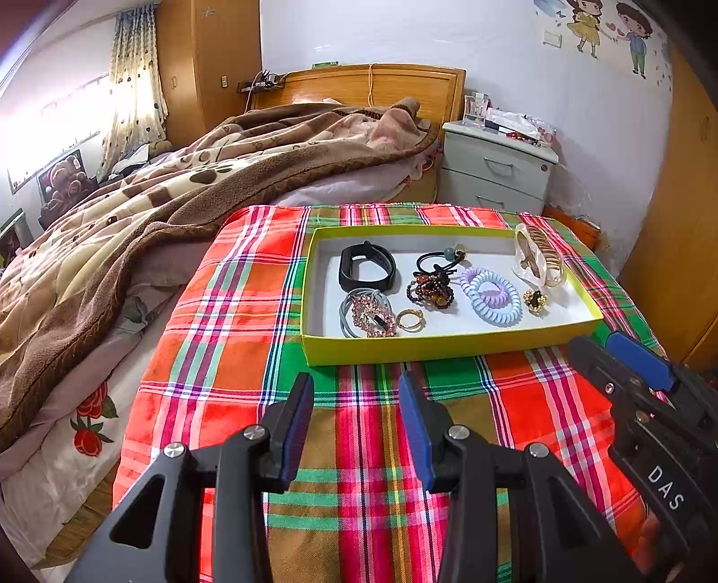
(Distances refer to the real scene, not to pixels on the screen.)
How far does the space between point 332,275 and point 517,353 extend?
187mm

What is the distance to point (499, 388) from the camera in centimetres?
18.0

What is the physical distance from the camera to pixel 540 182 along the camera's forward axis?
669 mm

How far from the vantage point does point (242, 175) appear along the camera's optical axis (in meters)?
0.456

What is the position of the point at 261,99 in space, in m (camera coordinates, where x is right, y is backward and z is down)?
(-0.649, -1.426, -1.450)

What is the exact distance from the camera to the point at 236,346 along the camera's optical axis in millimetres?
209

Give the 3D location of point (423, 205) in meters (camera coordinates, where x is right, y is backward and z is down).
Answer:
(0.104, -0.391, -0.157)

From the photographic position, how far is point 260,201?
458 mm

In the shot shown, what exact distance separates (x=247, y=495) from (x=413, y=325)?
188mm

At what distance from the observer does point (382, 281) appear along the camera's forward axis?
0.792 feet

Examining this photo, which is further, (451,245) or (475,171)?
(475,171)

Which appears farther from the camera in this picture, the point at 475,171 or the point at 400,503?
the point at 475,171

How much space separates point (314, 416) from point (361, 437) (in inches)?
1.31

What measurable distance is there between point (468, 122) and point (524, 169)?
247 millimetres

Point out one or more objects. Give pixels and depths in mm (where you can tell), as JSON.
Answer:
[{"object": "grey nightstand", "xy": [498, 166], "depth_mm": 720}, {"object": "plaid cloth", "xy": [359, 449], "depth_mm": 154}, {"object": "gold brooch", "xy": [535, 301], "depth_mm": 229}, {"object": "brown blanket", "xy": [180, 180], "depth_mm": 615}, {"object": "black wristband", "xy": [366, 267], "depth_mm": 279}, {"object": "gold ring", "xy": [411, 319]}]

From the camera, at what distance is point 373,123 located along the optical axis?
868 mm

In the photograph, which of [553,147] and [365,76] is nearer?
[553,147]

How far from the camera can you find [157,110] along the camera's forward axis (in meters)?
1.361
